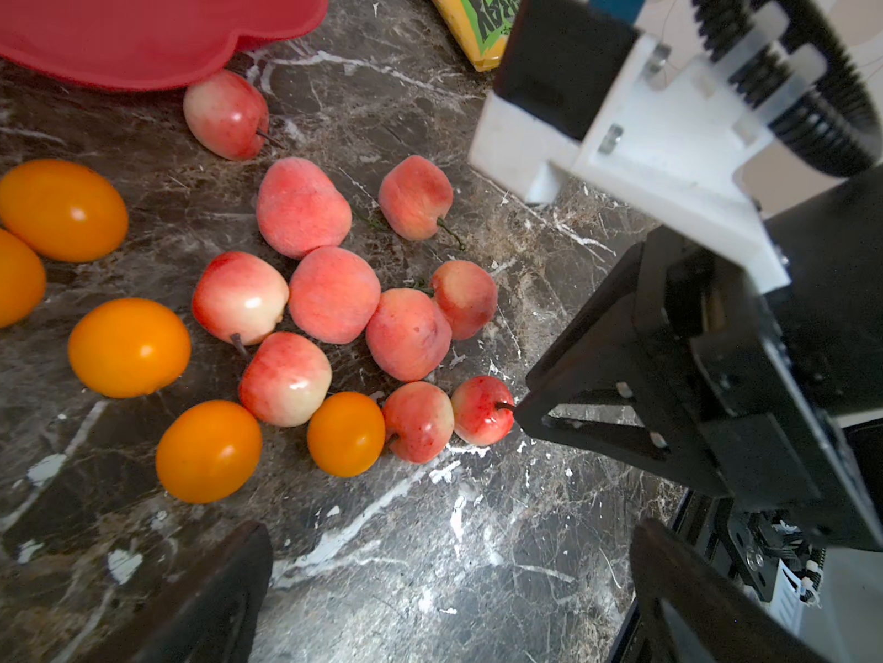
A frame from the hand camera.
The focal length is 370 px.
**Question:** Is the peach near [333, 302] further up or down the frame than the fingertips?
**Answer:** The peach near [333, 302] is further up in the frame.

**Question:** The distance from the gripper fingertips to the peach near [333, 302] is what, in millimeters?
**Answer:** Around 101 millimeters, I'd say.

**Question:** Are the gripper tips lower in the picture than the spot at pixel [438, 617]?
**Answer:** No.

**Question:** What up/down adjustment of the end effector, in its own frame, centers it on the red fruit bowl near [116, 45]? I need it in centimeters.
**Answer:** Move the gripper 12.2 centimeters up.

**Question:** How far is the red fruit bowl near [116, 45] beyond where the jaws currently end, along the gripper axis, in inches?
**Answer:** 6.0 inches or so.

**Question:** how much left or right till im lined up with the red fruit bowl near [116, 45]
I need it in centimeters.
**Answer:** About 15.7 centimeters to the left.

